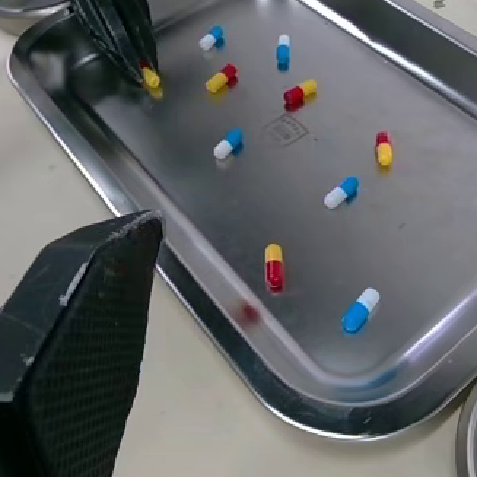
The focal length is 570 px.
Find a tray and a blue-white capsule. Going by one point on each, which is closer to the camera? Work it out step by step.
Tray: pixel (447, 234), depth ≈ 26.4 cm
Blue-white capsule: pixel (359, 311), depth ≈ 23.6 cm
Depths: 23.6 < 26.4
Closer to the camera: blue-white capsule
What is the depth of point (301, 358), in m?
0.224
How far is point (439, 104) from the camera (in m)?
0.319
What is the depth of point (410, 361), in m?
0.222
